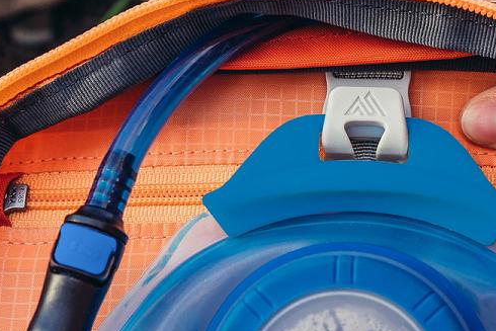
Input: Give me the range from the camera to the gray plastic buckle seen at (x=367, y=113).
Output: around 52.4 centimeters
Input: The gray plastic buckle seen at (x=367, y=113): how wide?
Output: around 2.9 centimeters
Input: What depth would a depth sensor at the camera report for the blue drinking hose seen at (x=103, y=217)?
Output: around 50.2 centimeters
